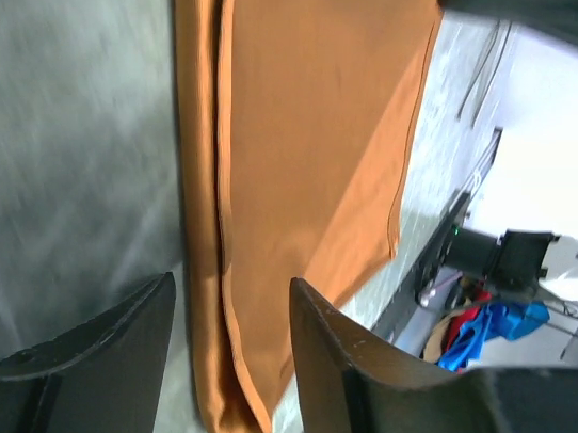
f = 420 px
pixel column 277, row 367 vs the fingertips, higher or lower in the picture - lower
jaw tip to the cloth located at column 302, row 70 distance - 9.5 centimeters
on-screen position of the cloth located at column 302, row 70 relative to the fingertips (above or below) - above
